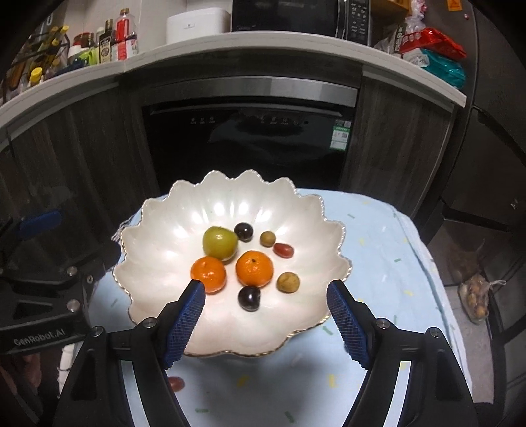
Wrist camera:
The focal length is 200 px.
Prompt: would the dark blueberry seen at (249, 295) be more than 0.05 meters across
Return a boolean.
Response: false

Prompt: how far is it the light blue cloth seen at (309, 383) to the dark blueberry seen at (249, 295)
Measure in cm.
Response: 12

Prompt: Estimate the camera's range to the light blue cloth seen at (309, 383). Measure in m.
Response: 0.16

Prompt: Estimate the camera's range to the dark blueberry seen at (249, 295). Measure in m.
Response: 0.22

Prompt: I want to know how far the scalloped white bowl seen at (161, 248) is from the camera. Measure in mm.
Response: 264

